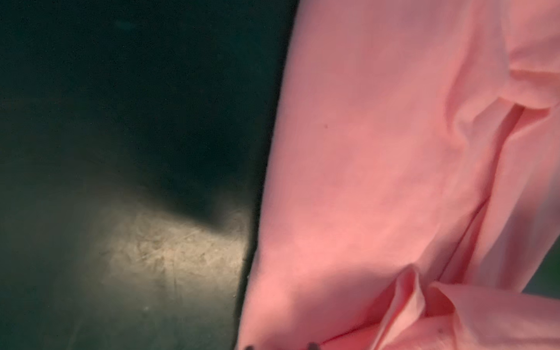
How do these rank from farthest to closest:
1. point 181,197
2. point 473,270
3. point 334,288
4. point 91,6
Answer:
point 473,270
point 334,288
point 181,197
point 91,6

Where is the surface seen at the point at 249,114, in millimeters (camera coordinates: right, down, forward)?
(-12, -22, 103)

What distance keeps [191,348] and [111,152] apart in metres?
0.108

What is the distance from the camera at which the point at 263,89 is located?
0.333 feet

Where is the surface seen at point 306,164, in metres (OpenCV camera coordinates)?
(0.010, -0.004, 0.106)

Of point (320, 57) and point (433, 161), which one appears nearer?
point (320, 57)

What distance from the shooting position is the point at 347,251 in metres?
0.125

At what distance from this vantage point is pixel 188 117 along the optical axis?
97 millimetres

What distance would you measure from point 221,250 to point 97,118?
0.070 metres

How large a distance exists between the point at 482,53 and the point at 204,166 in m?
0.117

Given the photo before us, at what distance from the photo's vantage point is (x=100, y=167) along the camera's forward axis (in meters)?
0.095

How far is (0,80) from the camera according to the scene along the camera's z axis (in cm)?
7.8

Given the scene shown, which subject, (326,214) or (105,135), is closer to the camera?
(105,135)

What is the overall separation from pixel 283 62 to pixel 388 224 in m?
0.085

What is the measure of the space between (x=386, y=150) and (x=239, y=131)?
0.062 metres

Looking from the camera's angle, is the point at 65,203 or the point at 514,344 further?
the point at 514,344

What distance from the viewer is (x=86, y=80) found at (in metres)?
0.084

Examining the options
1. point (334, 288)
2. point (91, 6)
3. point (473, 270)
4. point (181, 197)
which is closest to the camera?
point (91, 6)

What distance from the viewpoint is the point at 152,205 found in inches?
4.14

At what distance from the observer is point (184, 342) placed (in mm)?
137

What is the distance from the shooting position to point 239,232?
0.122 m

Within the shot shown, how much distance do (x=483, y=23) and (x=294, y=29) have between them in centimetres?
7.2

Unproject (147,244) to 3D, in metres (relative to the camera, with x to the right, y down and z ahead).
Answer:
(-0.056, 0.027, 0.110)
